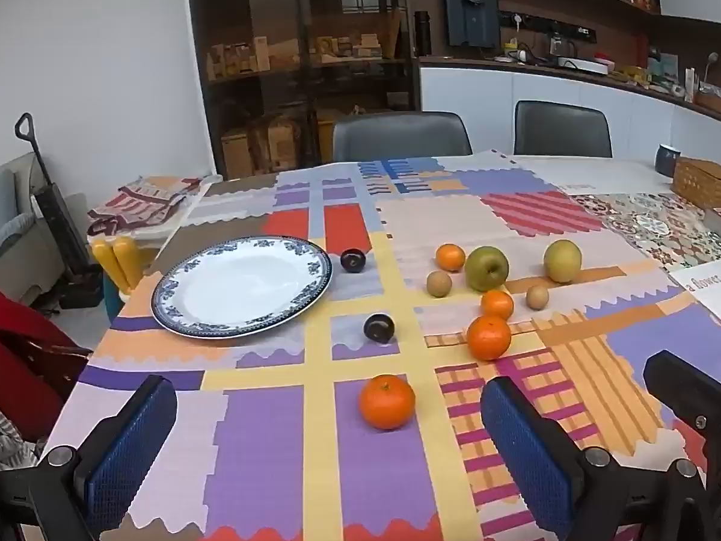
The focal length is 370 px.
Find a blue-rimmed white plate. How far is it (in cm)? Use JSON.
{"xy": [240, 286], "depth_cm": 43.6}
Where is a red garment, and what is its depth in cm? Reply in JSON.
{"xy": [30, 404], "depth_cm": 39.4}
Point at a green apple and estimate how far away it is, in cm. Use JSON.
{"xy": [487, 268], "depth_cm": 36.4}
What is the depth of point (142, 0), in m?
1.261
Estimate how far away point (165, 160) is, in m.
1.710
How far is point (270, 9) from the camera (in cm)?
118.0
